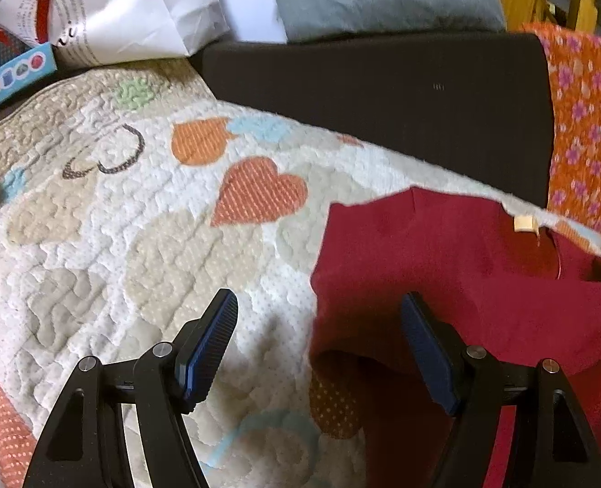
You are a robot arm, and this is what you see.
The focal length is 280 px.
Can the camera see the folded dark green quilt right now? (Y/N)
N
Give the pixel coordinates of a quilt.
[117, 226]
